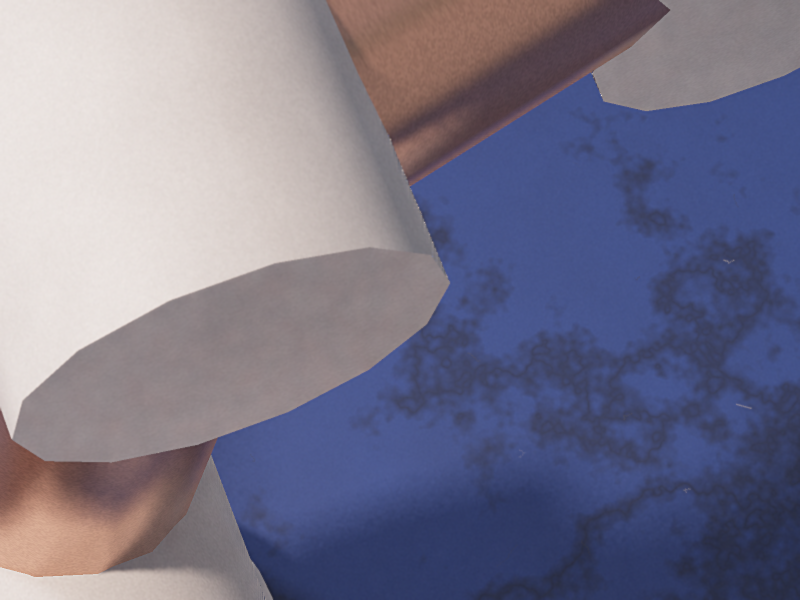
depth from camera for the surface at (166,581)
~562 millimeters

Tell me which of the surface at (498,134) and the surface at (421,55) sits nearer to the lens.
the surface at (421,55)

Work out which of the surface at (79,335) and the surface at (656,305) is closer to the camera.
the surface at (79,335)

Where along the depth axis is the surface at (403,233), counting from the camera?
~421 millimeters

